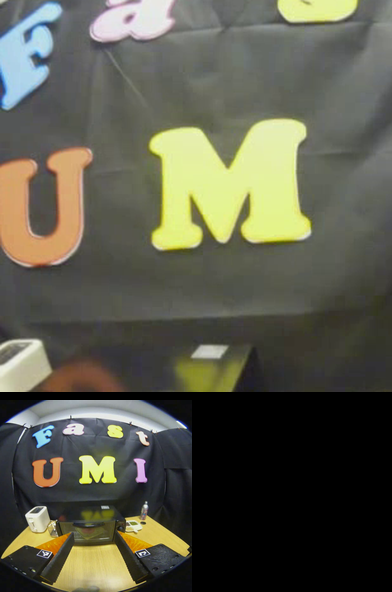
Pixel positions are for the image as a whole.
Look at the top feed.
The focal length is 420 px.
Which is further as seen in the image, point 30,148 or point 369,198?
point 30,148

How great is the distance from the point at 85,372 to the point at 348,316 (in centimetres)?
54.8

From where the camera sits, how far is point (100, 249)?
912 millimetres

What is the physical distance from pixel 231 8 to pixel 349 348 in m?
0.992

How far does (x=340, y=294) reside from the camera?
0.779 meters

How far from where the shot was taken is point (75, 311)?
912 millimetres

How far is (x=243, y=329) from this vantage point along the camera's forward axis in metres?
0.834

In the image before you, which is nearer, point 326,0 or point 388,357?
point 388,357

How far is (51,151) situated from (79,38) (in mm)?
352

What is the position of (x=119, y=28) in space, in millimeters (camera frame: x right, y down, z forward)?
(-245, -511, 996)

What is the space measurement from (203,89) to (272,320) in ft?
2.033

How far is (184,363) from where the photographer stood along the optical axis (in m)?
0.586

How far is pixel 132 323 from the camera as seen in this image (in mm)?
882

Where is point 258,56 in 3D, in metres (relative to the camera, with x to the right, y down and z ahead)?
(0.116, -0.380, 0.915)

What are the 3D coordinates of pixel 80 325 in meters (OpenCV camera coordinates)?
(-0.294, 0.320, 0.906)

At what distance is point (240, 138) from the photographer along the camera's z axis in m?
0.898

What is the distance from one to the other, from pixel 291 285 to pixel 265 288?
5.5 centimetres

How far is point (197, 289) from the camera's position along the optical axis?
87.2 cm

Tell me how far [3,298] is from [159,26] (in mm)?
861

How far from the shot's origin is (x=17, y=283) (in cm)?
95.8

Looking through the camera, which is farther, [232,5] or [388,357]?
[232,5]
